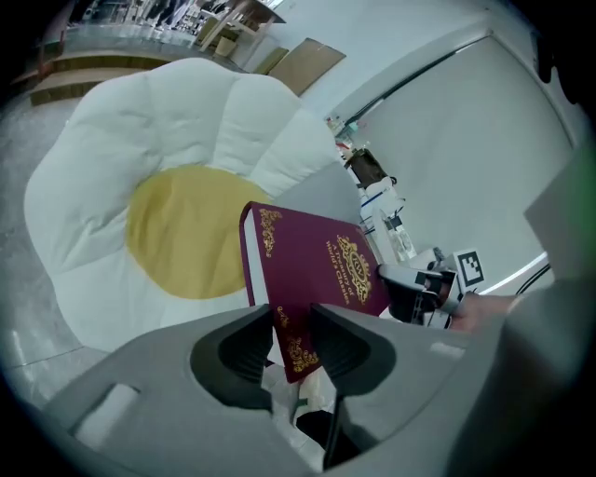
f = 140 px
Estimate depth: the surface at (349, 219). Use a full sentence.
The camera's distance to the surface at (349, 219) comes out to 47.4 cm.
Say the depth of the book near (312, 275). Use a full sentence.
The estimated depth of the book near (312, 275) from the camera is 13.3 cm.
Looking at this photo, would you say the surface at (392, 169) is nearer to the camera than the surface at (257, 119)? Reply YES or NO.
NO
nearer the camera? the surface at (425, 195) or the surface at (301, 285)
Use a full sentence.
Looking at the surface at (425, 195) and the surface at (301, 285), what sits nearer the lens is the surface at (301, 285).
